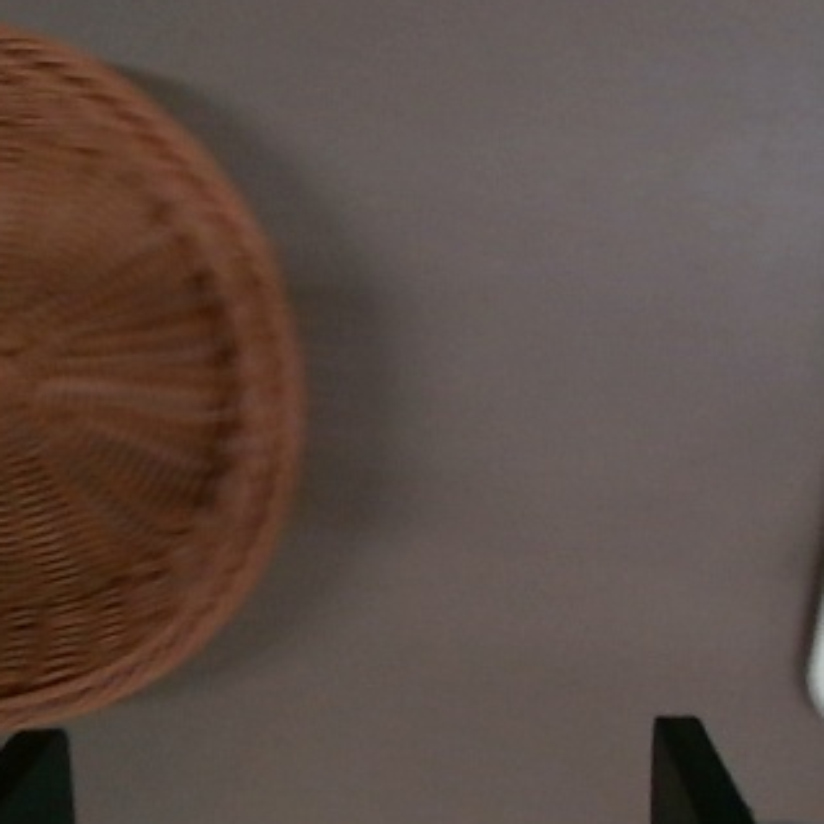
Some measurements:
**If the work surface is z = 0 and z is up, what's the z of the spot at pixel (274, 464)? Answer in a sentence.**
It's 5.9 centimetres up.

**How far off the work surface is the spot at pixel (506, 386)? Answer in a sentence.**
Its height is 0.0 centimetres.

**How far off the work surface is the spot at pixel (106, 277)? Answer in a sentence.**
It's 1.7 centimetres up.

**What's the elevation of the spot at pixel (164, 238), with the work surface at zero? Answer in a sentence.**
It's 1.9 centimetres up.

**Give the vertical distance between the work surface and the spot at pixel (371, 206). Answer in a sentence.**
It's 0.0 centimetres up.

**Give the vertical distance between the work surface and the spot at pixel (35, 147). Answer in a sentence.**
Its height is 1.6 centimetres.

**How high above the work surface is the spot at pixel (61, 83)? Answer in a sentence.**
Its height is 6.0 centimetres.

